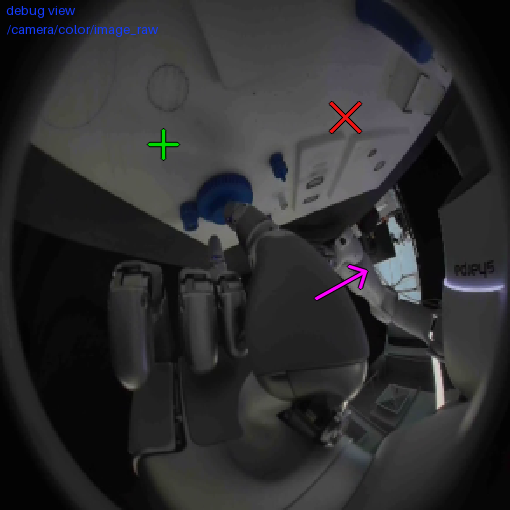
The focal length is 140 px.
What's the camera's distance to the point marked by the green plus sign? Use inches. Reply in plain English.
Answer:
Depth: 3.0 inches.
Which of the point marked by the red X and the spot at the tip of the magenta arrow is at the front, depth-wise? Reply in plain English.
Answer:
the point marked by the red X
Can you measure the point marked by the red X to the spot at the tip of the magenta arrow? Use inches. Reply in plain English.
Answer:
That's roughly 15.2 inches.
